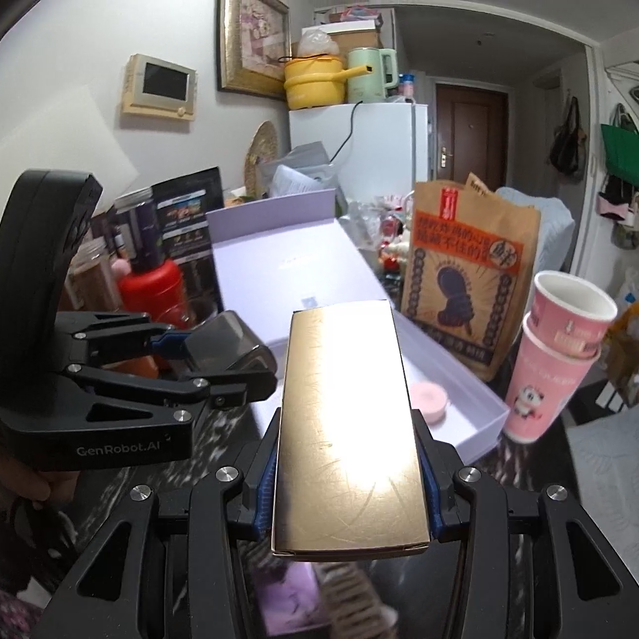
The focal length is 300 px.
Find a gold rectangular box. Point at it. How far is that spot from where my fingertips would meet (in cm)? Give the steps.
Where the fingertips would meet: at (351, 418), depth ≈ 12.9 cm
Gold rectangular box: at (348, 500), depth ≈ 7.6 cm
Forward = object depth - fingertip depth = 7.6 - 12.9 = -5.3 cm
Right of the fingertips ≈ -0.1 cm
Down from the fingertips ≈ 1.0 cm
Distance = sqrt(forward^2 + right^2 + down^2) = sqrt((-5.3)^2 + (-0.1)^2 + 1.0^2) = 5.4 cm
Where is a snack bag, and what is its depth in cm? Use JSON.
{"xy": [473, 243], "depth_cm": 31.2}
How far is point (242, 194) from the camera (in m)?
0.70
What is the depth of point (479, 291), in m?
0.34
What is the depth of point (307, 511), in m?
0.07
